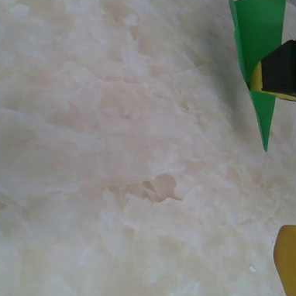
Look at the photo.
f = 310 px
Question: the paper plane at (258, 25) relative to the jaws, all three axes please
Answer: 0.163 m right; 0.023 m up; 0.315 m forward

